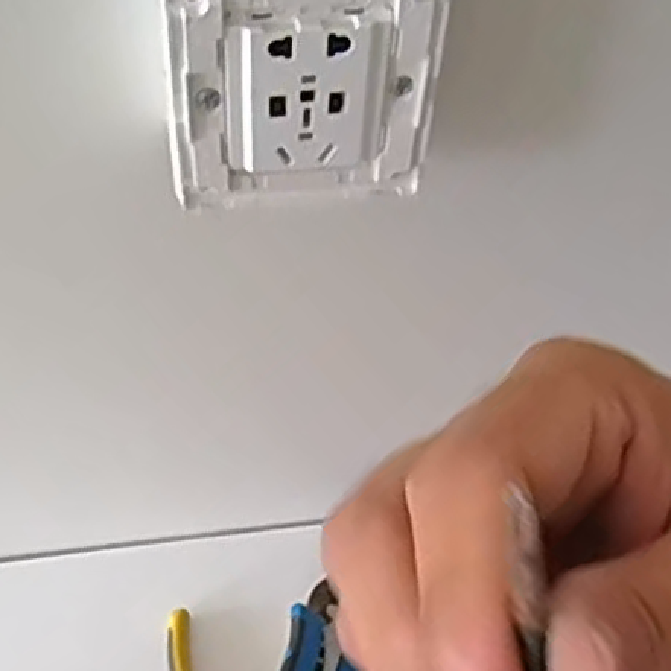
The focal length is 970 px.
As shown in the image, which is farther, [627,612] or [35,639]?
[35,639]

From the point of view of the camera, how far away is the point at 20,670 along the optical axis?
54.1cm

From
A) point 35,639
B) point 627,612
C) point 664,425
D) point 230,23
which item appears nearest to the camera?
point 627,612

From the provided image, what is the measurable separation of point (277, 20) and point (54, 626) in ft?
1.343

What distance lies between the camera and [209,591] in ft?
1.889

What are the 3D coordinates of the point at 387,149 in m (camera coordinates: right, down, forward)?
(0.017, -0.062, 0.326)

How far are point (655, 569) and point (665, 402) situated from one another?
0.036m

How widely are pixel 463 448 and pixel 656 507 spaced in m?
0.045

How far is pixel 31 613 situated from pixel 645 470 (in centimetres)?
47.2

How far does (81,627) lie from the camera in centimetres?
56.1

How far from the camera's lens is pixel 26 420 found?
0.664 m

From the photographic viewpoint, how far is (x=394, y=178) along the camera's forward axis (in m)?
0.334

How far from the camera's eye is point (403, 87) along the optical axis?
0.311m

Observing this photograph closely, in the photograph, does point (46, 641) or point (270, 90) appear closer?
point (270, 90)

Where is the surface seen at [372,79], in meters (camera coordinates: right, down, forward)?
(0.011, -0.079, 0.303)

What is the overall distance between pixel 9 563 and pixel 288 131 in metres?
0.387

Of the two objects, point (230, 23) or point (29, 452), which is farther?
point (29, 452)

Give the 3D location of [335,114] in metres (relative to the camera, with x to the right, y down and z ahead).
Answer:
(0.000, -0.069, 0.308)

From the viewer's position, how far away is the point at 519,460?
0.524 feet

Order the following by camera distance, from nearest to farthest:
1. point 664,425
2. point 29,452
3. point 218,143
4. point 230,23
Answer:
1. point 664,425
2. point 230,23
3. point 218,143
4. point 29,452

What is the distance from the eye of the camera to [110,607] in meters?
0.569

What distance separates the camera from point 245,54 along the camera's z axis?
0.286 meters

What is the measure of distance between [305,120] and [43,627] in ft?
1.258
